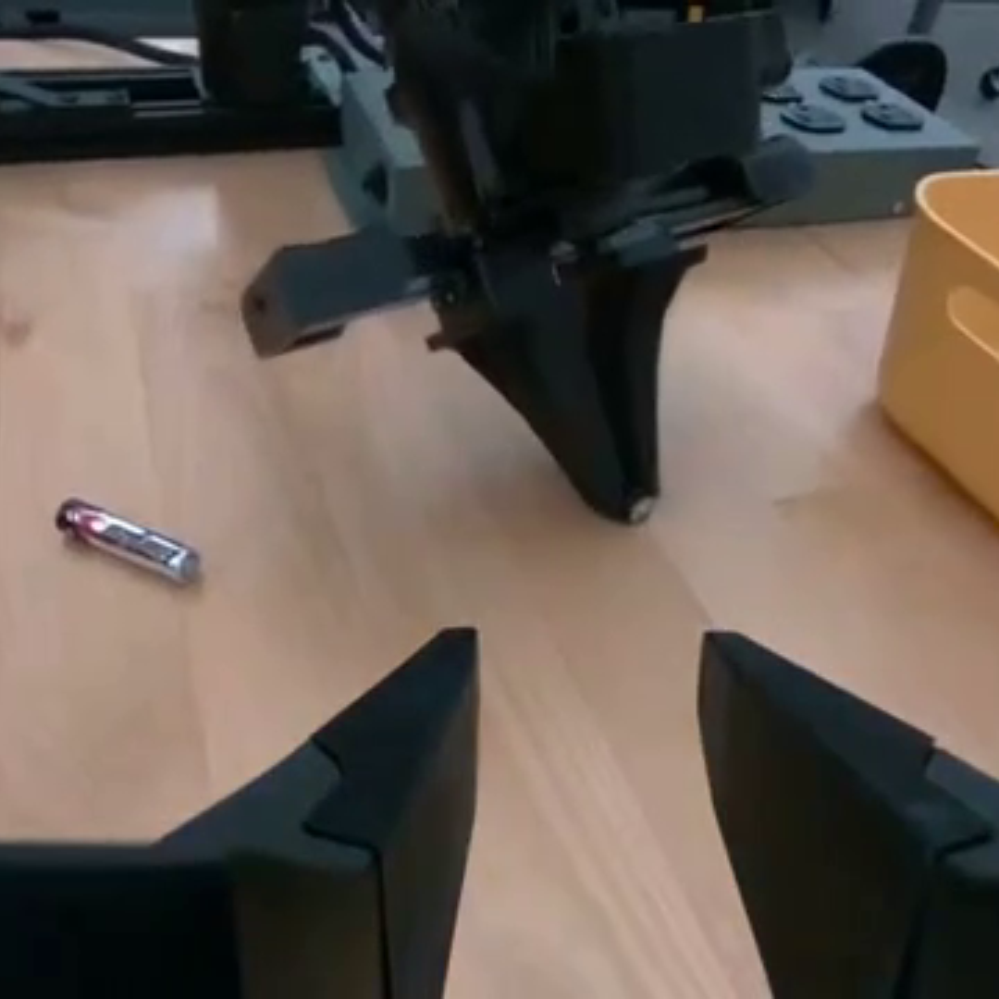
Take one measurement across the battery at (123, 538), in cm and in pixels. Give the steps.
Actual span ~ 4.2 cm
Opposite edges: (60, 512), (198, 570)
Span in pixels = sqrt((198 - 60)**2 + (570 - 512)**2) = 150 px
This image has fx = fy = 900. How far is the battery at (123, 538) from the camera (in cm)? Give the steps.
Depth = focal length * actual span / span in pixels = 900 * 4.2 / 150 = 25.2 cm
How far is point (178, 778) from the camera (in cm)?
20.3
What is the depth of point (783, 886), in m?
0.08
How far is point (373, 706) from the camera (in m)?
0.08
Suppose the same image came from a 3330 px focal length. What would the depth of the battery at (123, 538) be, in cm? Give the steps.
Depth = focal length * actual span / span in pixels = 3330 * 4.2 / 150 = 93.2 cm
